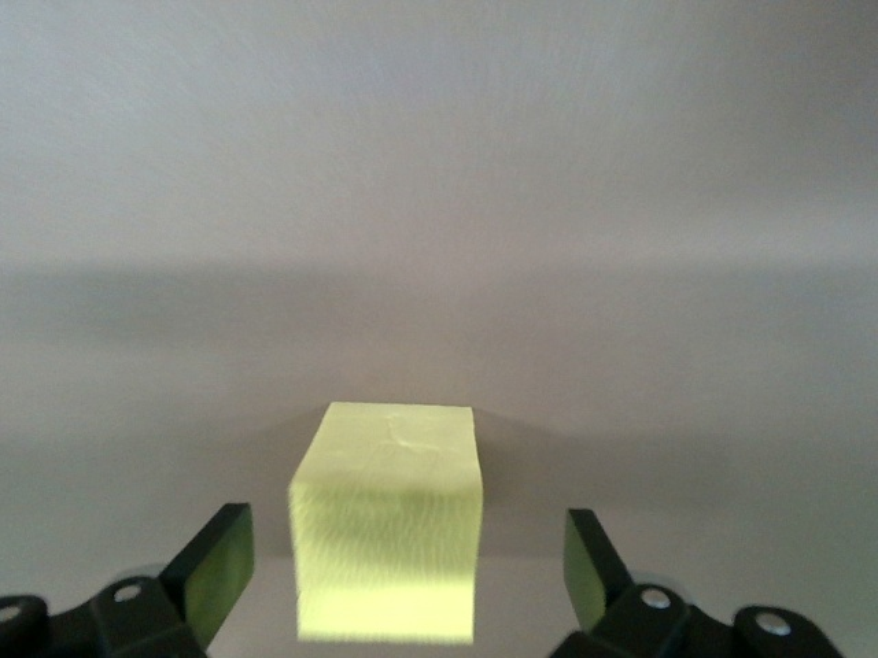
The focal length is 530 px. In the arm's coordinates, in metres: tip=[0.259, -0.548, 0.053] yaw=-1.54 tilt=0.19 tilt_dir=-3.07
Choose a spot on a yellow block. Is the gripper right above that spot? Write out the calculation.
Yellow block: pixel (386, 487)
Going straight down, the gripper lands at: (410, 528)
Gap right in the image ≈ -0.008 m
Gap up in the image ≈ 0.013 m
Image right, in the arm's axes = (cos(yaw), sin(yaw)) = (cos(-1.54), sin(-1.54)) = (0.031, -1.000)
Image up, in the arm's axes = (-sin(yaw), cos(yaw)) = (1.000, 0.031)
Move = gap right * image right + gap up * image up = -0.008 * (0.031, -1.000) + 0.013 * (1.000, 0.031) = (0.013, 0.008) m
Target = tip + move = (0.259, -0.548) + (0.013, 0.008) = (0.272, -0.540) m
Distance to move = sqrt(0.013^2 + 0.008^2) = 0.015 m
Lined up (within 0.02 m)? 0.015 < 0.02, so yes
